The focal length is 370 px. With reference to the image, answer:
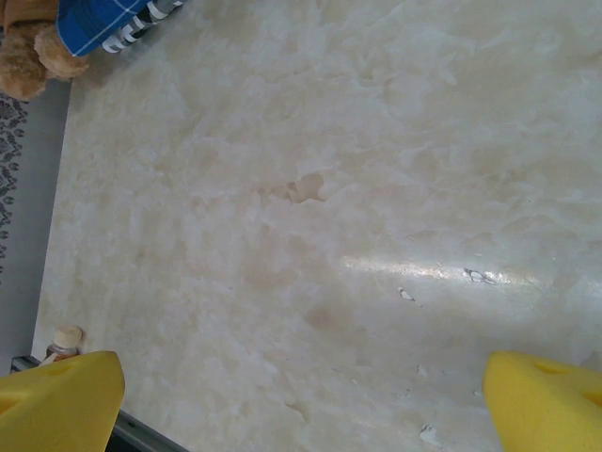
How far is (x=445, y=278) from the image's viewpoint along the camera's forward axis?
0.261 meters

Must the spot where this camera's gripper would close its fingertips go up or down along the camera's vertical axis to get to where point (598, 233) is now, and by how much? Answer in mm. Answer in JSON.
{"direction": "up", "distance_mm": 34}

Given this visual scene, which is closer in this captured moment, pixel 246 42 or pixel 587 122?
pixel 587 122

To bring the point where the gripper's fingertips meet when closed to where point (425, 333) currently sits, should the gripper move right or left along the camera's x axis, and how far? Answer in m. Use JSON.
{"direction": "right", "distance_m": 0.089}

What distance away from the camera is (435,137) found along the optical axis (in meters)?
0.276

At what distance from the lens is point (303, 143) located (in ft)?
1.129

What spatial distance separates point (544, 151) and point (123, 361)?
493 millimetres

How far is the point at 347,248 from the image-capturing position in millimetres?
307

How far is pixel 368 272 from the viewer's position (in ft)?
0.965

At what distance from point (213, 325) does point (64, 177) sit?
42.6 centimetres

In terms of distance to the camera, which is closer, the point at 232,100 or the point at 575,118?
the point at 575,118

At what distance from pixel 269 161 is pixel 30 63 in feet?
1.399

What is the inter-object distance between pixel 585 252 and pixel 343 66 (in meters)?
0.234

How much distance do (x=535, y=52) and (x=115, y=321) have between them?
52.4cm

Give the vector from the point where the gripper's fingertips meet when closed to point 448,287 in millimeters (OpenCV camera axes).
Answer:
(103, 5, 166)

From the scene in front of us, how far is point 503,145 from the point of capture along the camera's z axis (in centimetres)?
25.0

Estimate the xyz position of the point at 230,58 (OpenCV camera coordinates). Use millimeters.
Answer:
(-79, -192, 413)

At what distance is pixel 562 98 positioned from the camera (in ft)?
0.766

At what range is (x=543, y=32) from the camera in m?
0.243

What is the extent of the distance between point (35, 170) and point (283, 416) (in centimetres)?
63.1

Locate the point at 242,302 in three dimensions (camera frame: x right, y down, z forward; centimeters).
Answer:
(-5.8, 7.1, 36.4)

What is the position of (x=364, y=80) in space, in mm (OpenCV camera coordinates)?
(54, -128, 315)

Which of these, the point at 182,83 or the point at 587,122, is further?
the point at 182,83

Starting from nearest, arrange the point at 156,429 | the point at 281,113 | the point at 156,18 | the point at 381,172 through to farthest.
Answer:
the point at 381,172 → the point at 281,113 → the point at 156,429 → the point at 156,18

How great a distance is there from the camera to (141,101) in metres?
0.505

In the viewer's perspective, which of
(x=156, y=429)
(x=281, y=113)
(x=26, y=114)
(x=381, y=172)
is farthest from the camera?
(x=26, y=114)

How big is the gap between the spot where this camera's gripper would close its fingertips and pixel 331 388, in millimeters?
229
